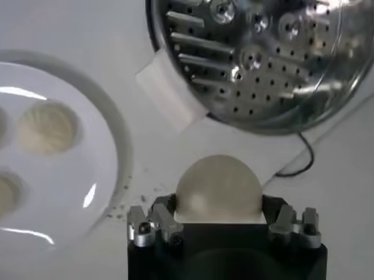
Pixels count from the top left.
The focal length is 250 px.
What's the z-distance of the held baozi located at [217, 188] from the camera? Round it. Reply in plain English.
About 22cm from the camera.

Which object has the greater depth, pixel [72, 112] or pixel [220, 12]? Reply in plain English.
Pixel [72, 112] is further.

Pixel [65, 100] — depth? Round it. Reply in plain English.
Roughly 42cm from the viewpoint.

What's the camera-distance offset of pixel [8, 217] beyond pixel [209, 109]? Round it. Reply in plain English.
by 17cm

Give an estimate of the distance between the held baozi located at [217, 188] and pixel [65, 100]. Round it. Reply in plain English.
~32cm

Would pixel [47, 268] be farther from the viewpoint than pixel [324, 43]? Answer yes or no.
yes

